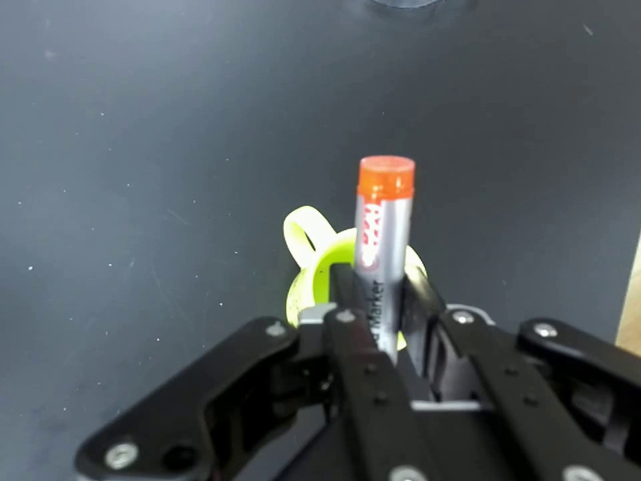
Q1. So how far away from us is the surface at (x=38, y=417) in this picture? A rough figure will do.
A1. It's about 0.34 m away.

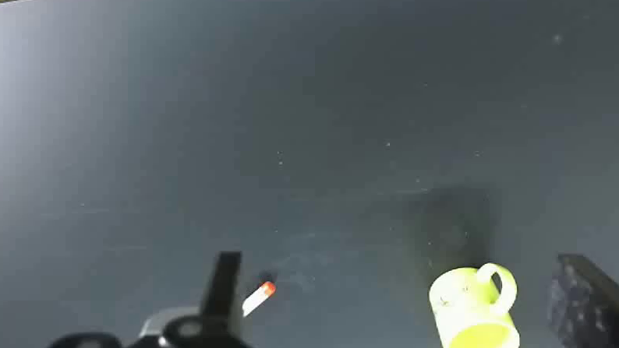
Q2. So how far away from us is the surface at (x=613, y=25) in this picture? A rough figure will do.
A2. It's about 0.58 m away.

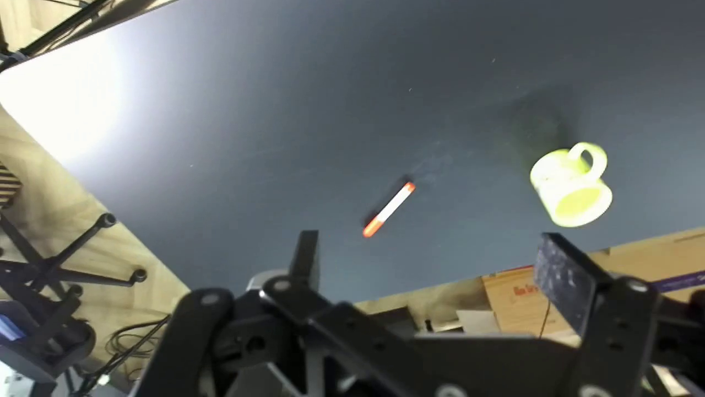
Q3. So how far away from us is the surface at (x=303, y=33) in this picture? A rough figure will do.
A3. It's about 0.54 m away.

